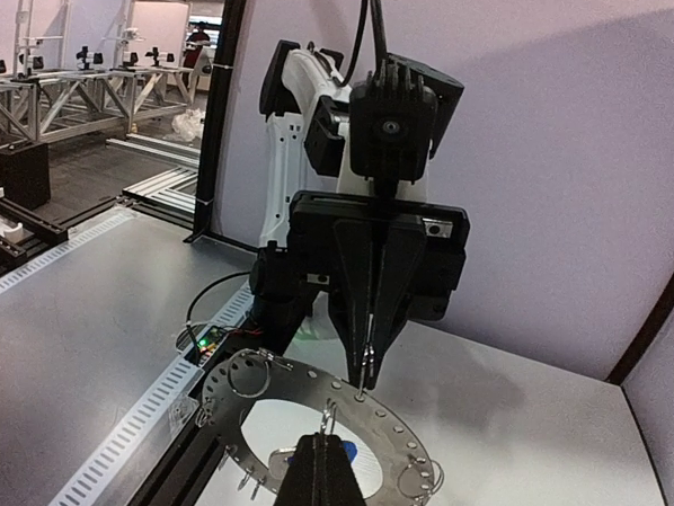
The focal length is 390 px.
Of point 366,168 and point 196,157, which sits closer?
point 366,168

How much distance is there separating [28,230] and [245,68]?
0.566m

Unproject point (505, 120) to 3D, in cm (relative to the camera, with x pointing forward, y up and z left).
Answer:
(58.6, 22.4, -28.7)

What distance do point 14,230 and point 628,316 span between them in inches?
51.13

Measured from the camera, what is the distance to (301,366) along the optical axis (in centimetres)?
16.4

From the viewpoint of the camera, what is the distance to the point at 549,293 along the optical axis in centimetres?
68.8

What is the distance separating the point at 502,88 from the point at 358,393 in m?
0.591

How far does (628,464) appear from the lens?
0.469m

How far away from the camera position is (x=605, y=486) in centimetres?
42.6

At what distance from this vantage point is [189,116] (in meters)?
3.891

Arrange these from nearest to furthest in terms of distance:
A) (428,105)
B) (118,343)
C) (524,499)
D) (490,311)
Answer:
(428,105)
(524,499)
(118,343)
(490,311)

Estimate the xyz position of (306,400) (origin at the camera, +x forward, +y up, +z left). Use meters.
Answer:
(0.163, -0.066, 0.013)

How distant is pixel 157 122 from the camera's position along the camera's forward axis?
162.77 inches

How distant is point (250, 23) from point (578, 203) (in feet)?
2.267

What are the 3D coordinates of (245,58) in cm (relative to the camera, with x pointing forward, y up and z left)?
(65.2, 36.9, 17.0)

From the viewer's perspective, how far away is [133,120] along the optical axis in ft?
12.190

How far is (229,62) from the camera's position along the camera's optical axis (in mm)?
651

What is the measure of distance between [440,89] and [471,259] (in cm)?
51.9

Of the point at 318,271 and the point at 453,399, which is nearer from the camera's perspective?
the point at 318,271

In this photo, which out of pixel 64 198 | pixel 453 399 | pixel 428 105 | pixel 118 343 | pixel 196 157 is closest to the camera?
pixel 428 105

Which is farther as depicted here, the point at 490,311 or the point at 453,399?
the point at 490,311

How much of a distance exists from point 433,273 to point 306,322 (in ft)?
1.468

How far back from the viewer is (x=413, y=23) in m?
0.553
